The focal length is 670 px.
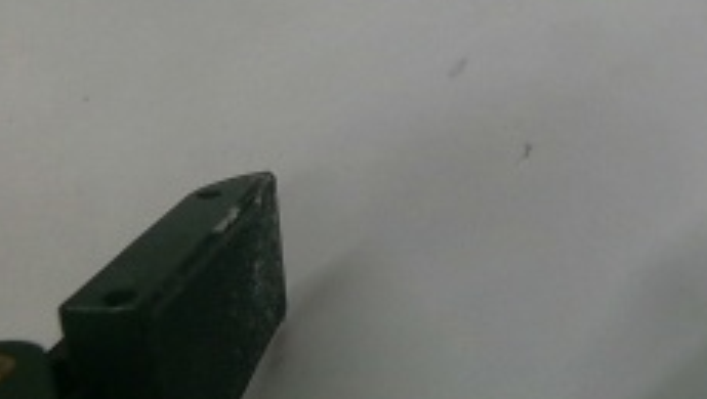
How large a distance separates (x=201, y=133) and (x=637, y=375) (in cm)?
8.5

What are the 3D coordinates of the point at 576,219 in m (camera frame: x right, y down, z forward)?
(0.038, 0.004, 0.110)

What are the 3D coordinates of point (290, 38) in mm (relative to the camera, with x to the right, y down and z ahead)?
(-12, -31, 133)

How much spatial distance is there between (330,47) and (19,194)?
5.9cm

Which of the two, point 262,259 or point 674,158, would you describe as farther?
point 674,158

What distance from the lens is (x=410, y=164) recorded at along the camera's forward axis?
11.8cm

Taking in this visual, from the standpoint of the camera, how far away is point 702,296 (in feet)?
0.334

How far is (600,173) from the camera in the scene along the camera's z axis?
113 millimetres

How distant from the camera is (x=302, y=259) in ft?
0.368

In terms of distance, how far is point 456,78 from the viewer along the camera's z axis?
0.125m

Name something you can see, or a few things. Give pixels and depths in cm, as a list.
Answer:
- bare white table (511, 7): 13.1 cm

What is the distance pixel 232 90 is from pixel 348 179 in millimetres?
29

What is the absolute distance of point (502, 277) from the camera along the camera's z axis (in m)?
0.107

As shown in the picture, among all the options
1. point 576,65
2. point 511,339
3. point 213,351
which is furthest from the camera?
point 576,65

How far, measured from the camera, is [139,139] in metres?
0.125

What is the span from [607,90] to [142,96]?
3.40 inches

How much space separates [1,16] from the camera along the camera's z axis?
0.141 m

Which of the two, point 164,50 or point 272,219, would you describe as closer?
point 272,219
